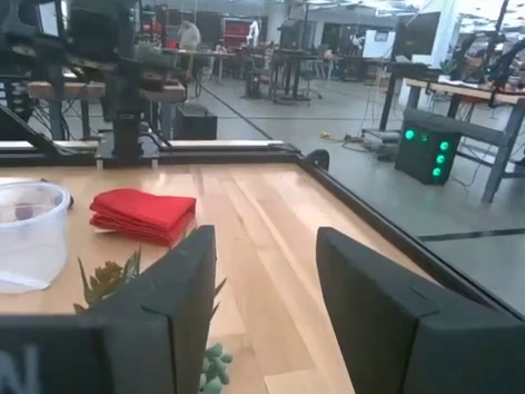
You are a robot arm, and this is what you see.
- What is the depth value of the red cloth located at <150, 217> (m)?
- 0.481 m, roughly.
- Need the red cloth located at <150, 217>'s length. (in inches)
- It's 5.3 in long.
